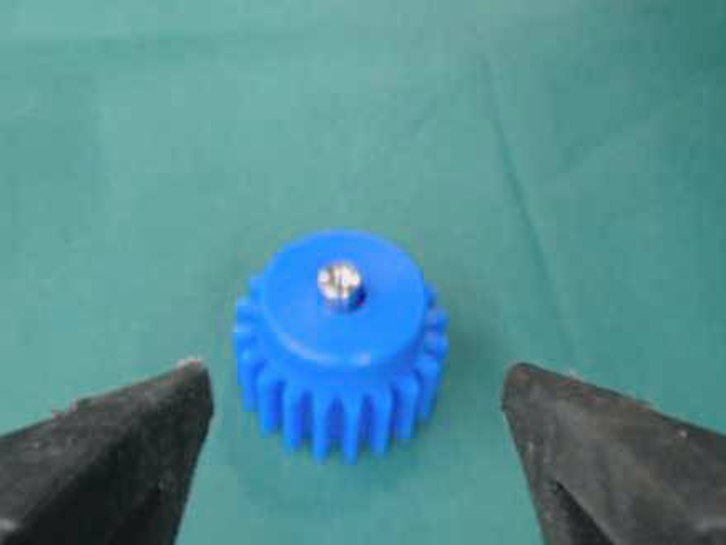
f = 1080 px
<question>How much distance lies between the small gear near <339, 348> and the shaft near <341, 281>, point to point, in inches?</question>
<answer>0.8 in</answer>
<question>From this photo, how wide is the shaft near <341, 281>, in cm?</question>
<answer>1.3 cm</answer>
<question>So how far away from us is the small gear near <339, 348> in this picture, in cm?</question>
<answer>30.1 cm</answer>
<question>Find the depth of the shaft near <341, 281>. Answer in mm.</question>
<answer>306 mm</answer>
